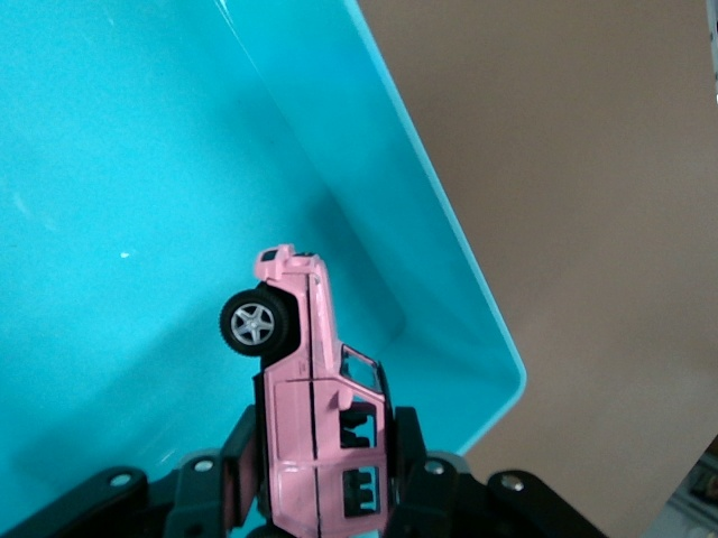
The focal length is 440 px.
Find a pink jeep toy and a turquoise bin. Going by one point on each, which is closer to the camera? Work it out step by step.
Pink jeep toy: at (322, 395), depth ≈ 13.0 cm
Turquoise bin: at (185, 137), depth ≈ 22.3 cm
Compare the depths: 13.0 < 22.3
Closer to the camera: pink jeep toy
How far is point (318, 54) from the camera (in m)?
0.185
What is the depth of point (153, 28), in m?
0.205
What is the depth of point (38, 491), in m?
0.228
